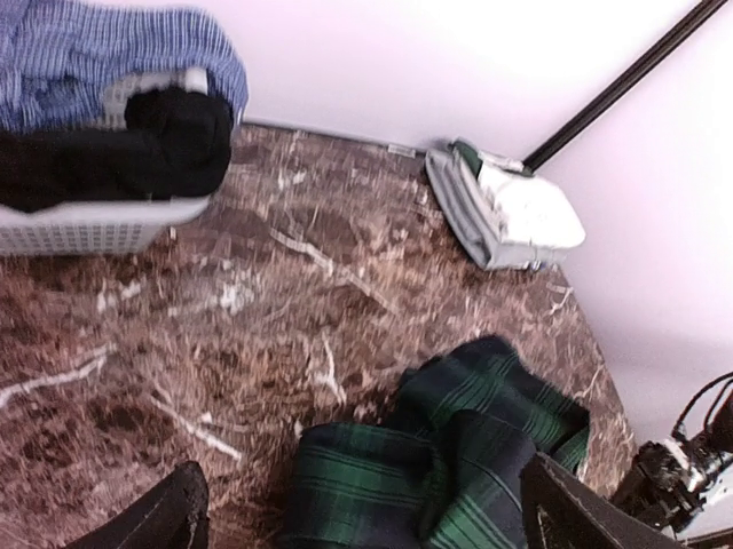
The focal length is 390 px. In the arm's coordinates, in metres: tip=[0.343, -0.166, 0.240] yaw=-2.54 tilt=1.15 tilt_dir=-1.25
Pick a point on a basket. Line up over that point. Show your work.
Basket: at (110, 233)
Where the gripper would land: (206, 503)
Error right in the picture ≈ -0.121 m
Error up in the picture ≈ 0.169 m
Picture right, in the arm's axes = (cos(yaw), sin(yaw)) = (cos(-2.54), sin(-2.54)) = (-0.824, -0.566)
Picture up, in the arm's axes = (-sin(yaw), cos(yaw)) = (0.566, -0.824)
Move = error right · picture right + error up · picture up = -0.121 · (-0.824, -0.566) + 0.169 · (0.566, -0.824) = (0.195, -0.071) m
Target = tip + move = (0.343, -0.166) + (0.195, -0.071) = (0.538, -0.237) m
Length of the move = √(0.195² + (-0.071)²) = 0.208 m
Already lined up (within 0.02 m)? 0.208 ≥ 0.02, so no
